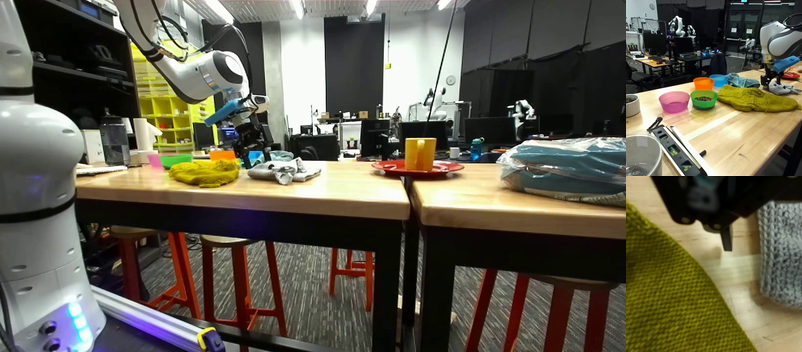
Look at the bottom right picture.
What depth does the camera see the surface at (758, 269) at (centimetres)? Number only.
17.7
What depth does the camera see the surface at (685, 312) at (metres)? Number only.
0.143
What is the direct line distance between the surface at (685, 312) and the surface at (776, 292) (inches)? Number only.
3.2
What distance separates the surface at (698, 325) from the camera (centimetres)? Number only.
14.2
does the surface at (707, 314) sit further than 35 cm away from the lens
No.
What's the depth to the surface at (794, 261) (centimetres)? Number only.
16.3
